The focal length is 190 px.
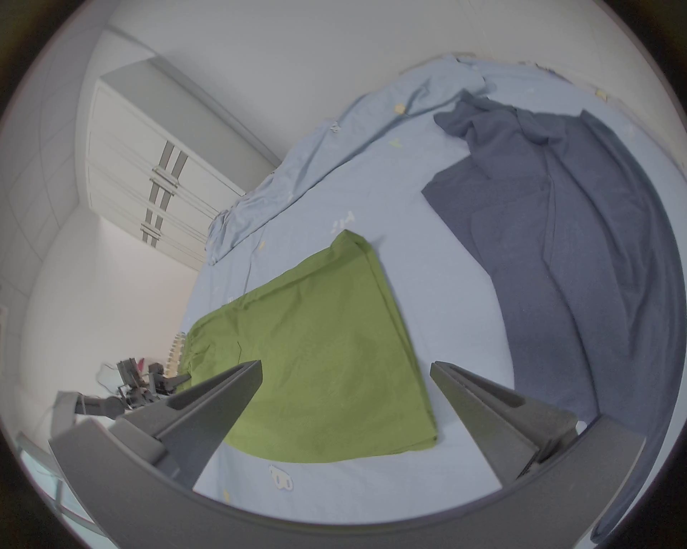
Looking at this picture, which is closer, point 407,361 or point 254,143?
point 407,361

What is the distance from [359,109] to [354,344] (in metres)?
0.608

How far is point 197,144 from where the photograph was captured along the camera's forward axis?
82.1cm

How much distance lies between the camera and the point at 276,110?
1031mm

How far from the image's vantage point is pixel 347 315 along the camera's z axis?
218 mm

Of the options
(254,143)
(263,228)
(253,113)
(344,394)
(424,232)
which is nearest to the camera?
(344,394)

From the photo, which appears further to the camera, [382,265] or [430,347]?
[382,265]

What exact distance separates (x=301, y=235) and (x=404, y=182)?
0.232 meters

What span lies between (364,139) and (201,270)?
4.171ft

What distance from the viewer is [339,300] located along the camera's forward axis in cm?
23.6

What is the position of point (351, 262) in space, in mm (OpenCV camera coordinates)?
(11, -16, 254)

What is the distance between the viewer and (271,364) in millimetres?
240

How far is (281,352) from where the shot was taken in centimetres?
24.2

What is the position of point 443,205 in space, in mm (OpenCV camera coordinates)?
(127, -88, 208)

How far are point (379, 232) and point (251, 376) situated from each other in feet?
0.766

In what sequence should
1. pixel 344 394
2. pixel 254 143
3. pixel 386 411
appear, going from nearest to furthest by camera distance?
pixel 386 411 → pixel 344 394 → pixel 254 143

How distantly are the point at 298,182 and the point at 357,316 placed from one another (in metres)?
0.454

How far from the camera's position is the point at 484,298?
144 mm

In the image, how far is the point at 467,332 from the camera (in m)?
0.141

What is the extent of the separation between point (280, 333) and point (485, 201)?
1.056 ft

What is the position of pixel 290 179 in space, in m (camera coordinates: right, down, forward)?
(-0.162, -0.293, 0.518)

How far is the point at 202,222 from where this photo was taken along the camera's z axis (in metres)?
1.301

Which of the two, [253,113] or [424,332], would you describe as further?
[253,113]
